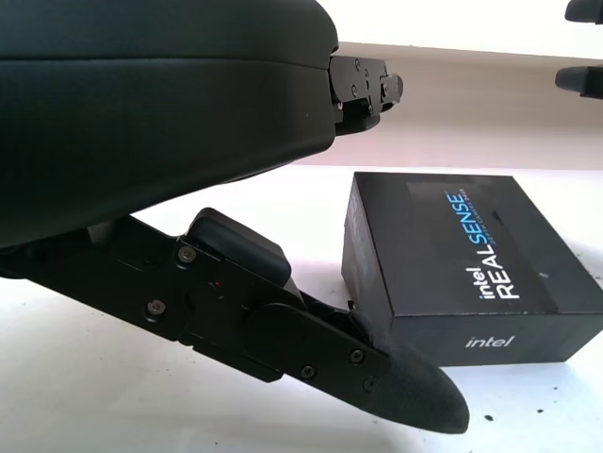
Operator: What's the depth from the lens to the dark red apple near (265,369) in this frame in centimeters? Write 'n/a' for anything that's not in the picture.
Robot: n/a
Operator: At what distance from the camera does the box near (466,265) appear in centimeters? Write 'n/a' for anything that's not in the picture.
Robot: 16.0
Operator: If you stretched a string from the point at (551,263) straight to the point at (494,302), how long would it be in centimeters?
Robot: 4.2
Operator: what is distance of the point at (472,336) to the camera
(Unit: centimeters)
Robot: 15.2
